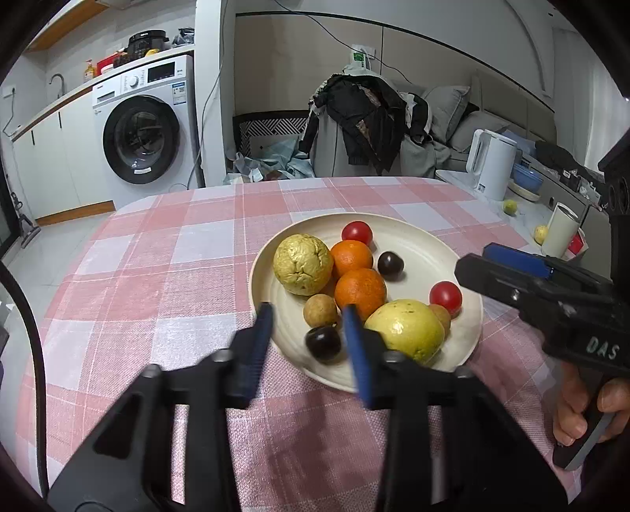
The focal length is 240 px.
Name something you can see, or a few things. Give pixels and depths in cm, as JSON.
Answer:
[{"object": "worktop", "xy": [158, 252], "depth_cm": 24.3}, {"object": "wrinkled yellow fruit", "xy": [302, 264], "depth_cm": 17.3}]

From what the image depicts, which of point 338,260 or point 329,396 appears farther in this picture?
point 338,260

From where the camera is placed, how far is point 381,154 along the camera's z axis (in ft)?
2.969

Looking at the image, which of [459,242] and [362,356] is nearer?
[362,356]

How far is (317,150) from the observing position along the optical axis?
129.0 centimetres

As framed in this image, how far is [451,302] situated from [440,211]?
0.220m

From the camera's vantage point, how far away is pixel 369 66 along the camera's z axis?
128.2 cm

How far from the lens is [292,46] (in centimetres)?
117.1

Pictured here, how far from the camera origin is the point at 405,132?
0.979 m

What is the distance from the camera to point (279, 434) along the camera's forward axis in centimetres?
11.2

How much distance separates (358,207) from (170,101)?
106.2 centimetres

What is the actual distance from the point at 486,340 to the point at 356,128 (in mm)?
860

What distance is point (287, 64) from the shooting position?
1246 mm

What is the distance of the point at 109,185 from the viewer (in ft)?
3.237

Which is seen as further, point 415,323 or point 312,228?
point 312,228

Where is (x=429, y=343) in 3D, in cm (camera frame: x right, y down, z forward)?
(7.0, 5.6, 12.0)

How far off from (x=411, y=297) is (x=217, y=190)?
329 mm

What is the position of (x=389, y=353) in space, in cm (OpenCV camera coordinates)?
(3.0, 4.0, 8.0)
